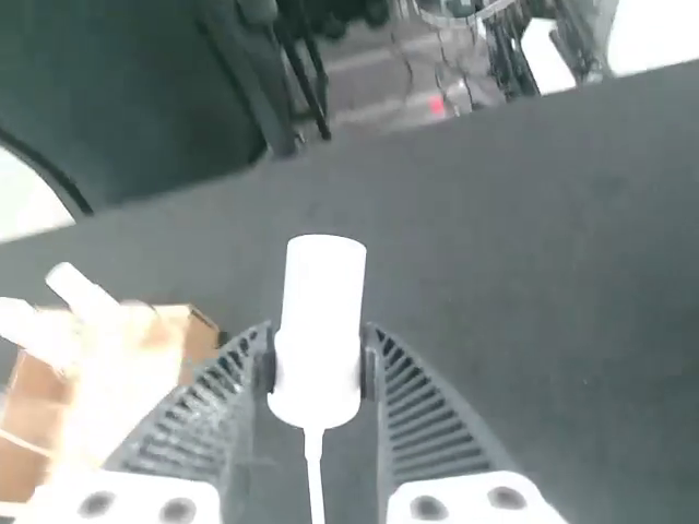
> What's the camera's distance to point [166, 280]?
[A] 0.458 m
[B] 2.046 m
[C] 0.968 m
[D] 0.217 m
A
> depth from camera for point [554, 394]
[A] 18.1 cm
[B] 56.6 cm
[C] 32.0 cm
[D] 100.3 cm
C
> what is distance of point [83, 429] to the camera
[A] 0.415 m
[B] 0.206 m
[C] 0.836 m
A
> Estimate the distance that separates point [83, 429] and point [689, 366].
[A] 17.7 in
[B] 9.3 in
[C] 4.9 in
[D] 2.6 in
A
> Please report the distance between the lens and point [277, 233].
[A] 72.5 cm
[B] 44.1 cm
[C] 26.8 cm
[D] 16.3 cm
B
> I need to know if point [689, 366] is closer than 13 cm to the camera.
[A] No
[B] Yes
A
